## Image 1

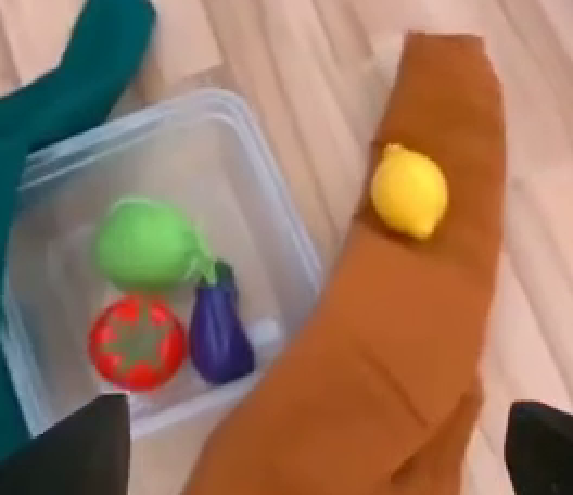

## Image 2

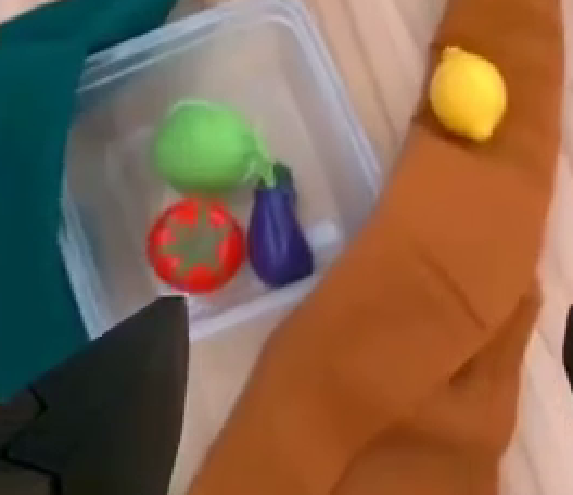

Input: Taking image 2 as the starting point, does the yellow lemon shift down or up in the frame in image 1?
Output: down
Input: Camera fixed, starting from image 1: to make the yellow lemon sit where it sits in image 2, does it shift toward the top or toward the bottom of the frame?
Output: toward the top
